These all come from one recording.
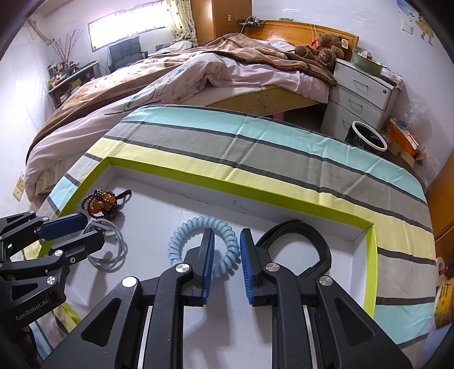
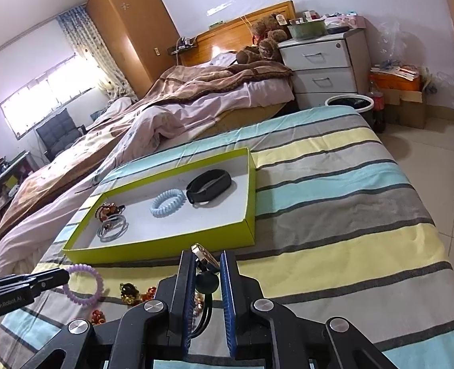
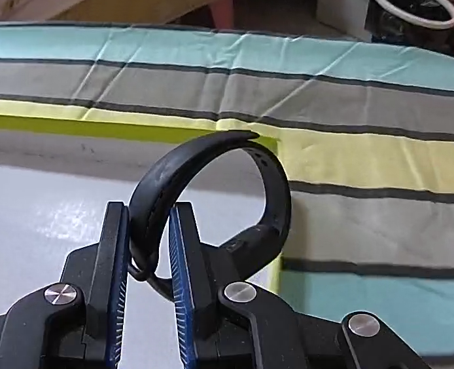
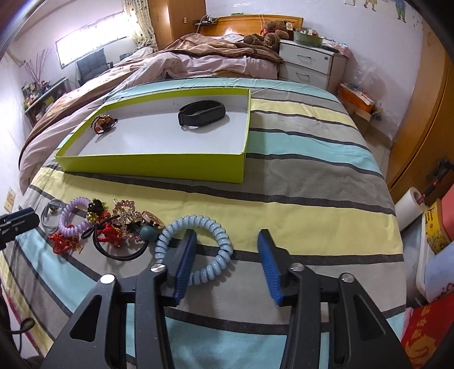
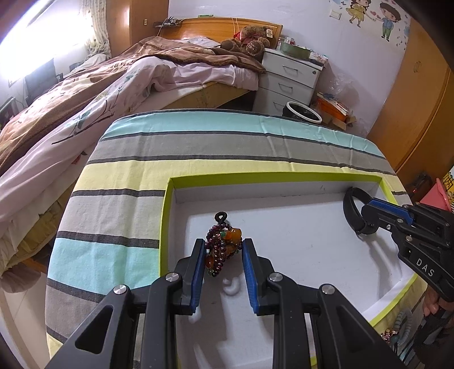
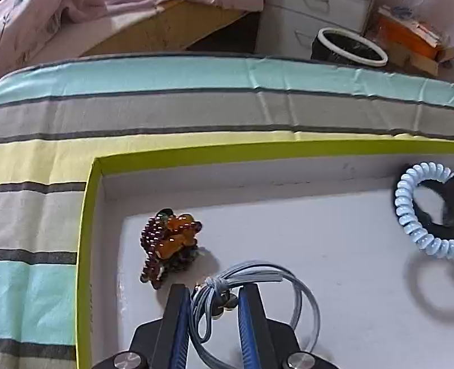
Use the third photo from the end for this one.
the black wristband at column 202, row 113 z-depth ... 20 centimeters.
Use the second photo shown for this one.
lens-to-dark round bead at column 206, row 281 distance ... 11 centimeters.
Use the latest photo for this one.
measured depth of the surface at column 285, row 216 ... 20 centimeters.
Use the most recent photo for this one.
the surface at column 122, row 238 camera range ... 18 centimeters.
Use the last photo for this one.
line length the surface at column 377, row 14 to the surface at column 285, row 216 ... 138 centimeters.
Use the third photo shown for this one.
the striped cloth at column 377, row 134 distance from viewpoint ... 26 centimeters.
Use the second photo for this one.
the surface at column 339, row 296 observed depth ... 16 centimeters.
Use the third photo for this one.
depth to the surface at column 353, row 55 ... 32 centimeters.
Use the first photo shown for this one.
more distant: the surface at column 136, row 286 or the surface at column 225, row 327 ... The surface at column 225, row 327.
